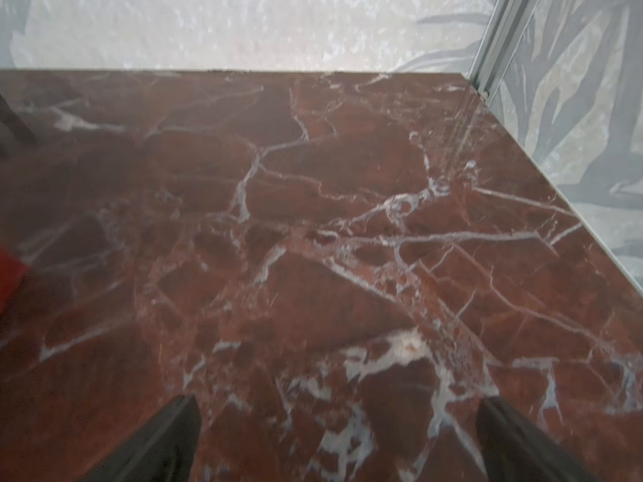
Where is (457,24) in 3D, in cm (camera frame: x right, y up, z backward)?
(18.0, 26.6, -37.9)

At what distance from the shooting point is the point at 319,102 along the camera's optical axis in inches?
12.83

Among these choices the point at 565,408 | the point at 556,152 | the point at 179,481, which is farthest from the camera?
the point at 556,152

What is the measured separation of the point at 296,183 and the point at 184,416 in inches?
7.31

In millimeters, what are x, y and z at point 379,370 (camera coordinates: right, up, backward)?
(33, -67, -164)

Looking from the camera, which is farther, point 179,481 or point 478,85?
point 478,85

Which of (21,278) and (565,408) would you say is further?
(21,278)

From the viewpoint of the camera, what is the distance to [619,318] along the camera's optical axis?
18.5cm

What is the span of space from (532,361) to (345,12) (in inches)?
15.41

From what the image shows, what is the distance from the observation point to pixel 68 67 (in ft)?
1.215

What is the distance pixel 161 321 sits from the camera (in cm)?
17.7

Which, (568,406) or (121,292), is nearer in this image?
(568,406)

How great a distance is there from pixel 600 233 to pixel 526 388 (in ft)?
0.747

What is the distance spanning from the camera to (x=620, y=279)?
0.665 feet

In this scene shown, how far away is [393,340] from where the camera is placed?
0.174 meters

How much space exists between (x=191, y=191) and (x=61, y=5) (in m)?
0.284

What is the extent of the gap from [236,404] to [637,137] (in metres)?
0.377

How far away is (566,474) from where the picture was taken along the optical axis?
0.059 m

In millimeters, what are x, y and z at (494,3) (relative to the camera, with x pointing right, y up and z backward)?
(222, 284, -365)

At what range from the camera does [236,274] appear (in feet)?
0.646

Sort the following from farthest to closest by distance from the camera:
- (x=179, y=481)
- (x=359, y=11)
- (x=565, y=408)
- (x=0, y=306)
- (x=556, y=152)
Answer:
(x=359, y=11) → (x=556, y=152) → (x=0, y=306) → (x=565, y=408) → (x=179, y=481)

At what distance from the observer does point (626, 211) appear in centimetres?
26.3

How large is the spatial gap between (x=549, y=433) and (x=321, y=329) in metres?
0.128
